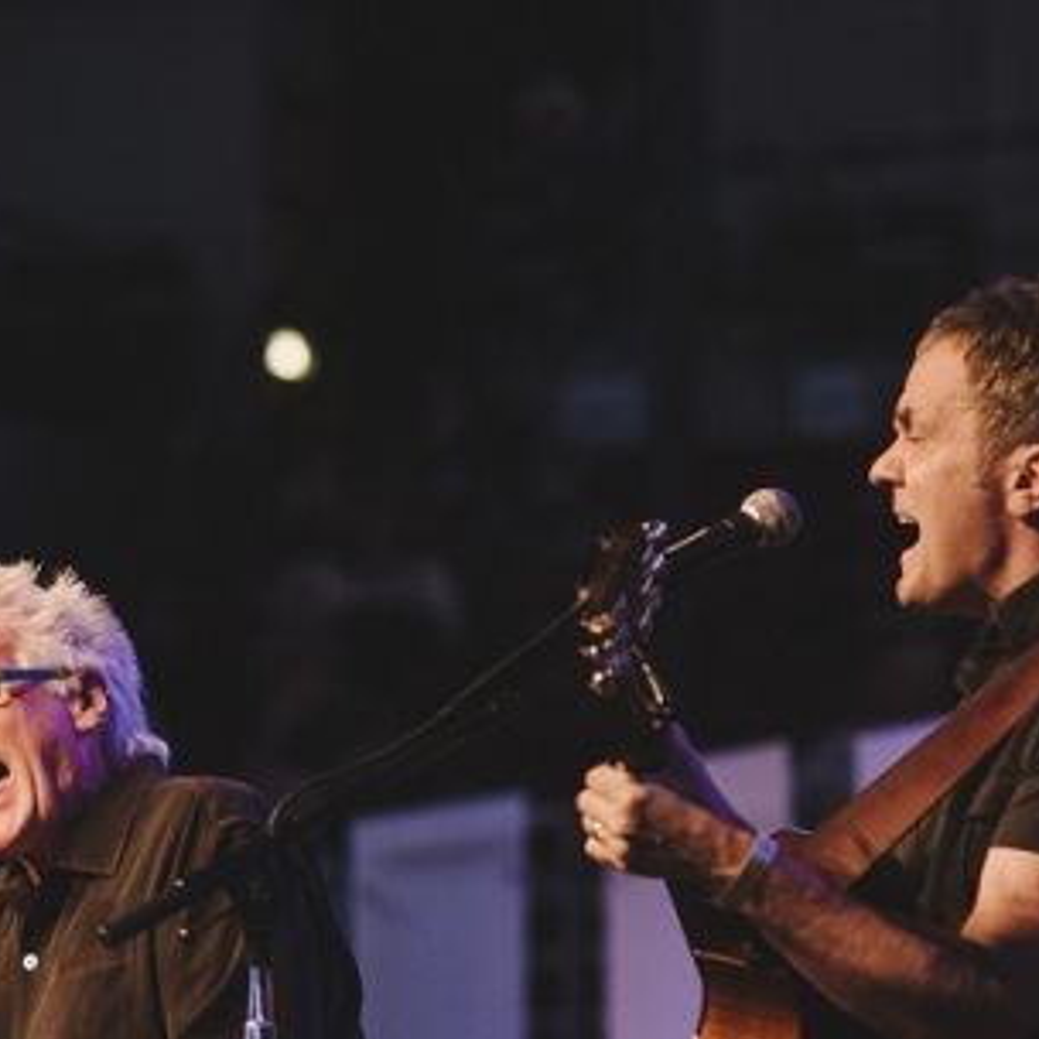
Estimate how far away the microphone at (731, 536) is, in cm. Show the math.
Edge pixels: (663, 549), (803, 509)
Real size across the line of sight ≈ 14.0 cm
Size in pixels = √((803 − 663)² + (549 − 509)²) = 146 px
Focal length ≈ 7630 px
Distance = focal length × real size ÷ size in pixels = 7630 × 14.0 ÷ 146 = 731.6 cm
